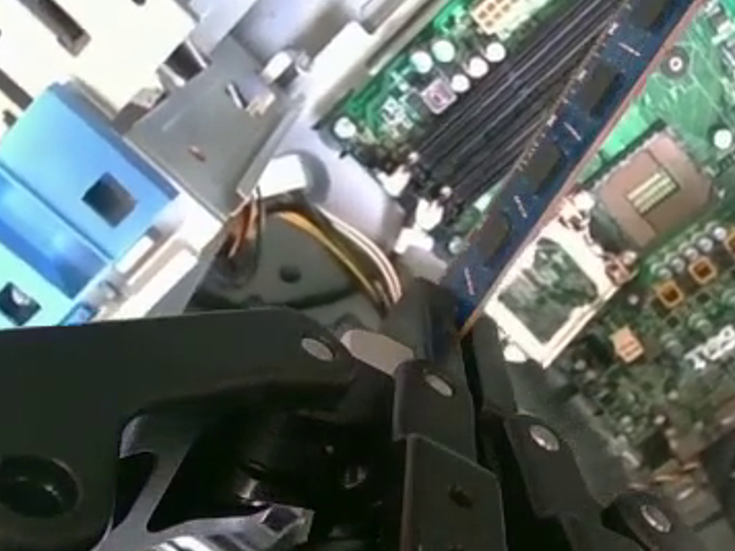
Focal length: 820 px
Prompt: Say the depth of the point at (244, 192). [centimeters]
Response: 23.2 centimeters

Prompt: The point at (244, 374) and the point at (451, 56): which of them is farther from the lens?
Response: the point at (451, 56)

Prompt: Check whether the distance from the camera to the point at (471, 300) exceeds 9.8 centimeters. Yes or no?
Response: yes

Prompt: delta depth the point at (690, 519) vs the point at (310, 407) in centimeters?
Response: 25.5 centimeters

Prompt: In three-dimensional space, how far apart are the point at (690, 519) and the point at (451, 56) in centimeters?
Response: 23.0 centimeters

Prompt: How far does the point at (244, 192) sit from the point at (257, 93) in centimeters?
Response: 10.6 centimeters

Prompt: does the point at (257, 93) sit further than 75 centimeters away from the lens
Yes or no?
Response: no

Prompt: Can you estimate how far the point at (244, 374) is from the point at (310, 407) in centimeters?
Response: 1.2 centimeters

